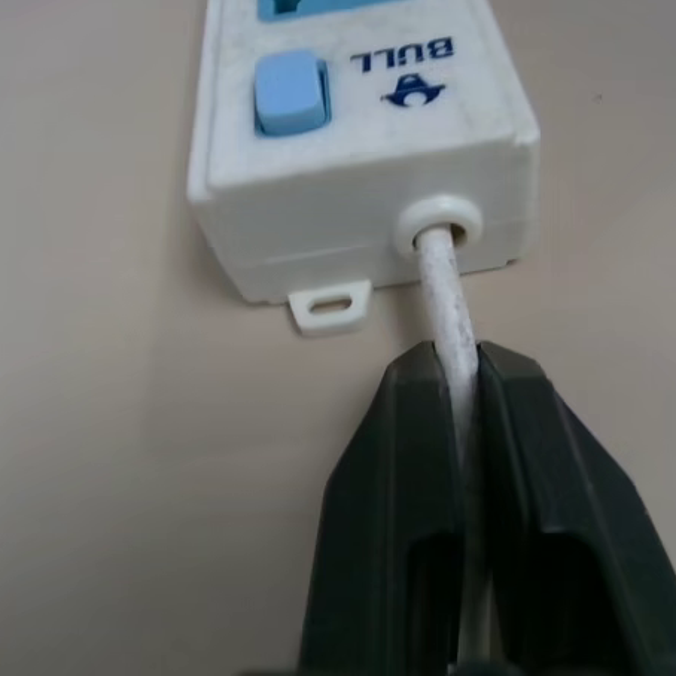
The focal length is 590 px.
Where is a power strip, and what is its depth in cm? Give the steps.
Position in the image: (365, 118)
Opposite edges: (192, 147), (538, 147)
Apparent size = 538 - 192 = 346 px
Physical size ~ 5.7 cm
Distance from the camera = focal length * physical size / apparent size = 590 * 5.7 / 346 = 9.7 cm
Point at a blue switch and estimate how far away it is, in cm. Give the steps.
Position in the image: (289, 79)
Opposite edges: (255, 96), (327, 89)
Apparent size = sqrt((327 - 255)**2 + (96 - 89)**2) = 72 px
Physical size ~ 1.2 cm
Distance from the camera = focal length * physical size / apparent size = 590 * 1.2 / 72 = 9.8 cm
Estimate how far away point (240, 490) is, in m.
0.094
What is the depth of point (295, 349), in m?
0.110
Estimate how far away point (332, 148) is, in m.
0.092
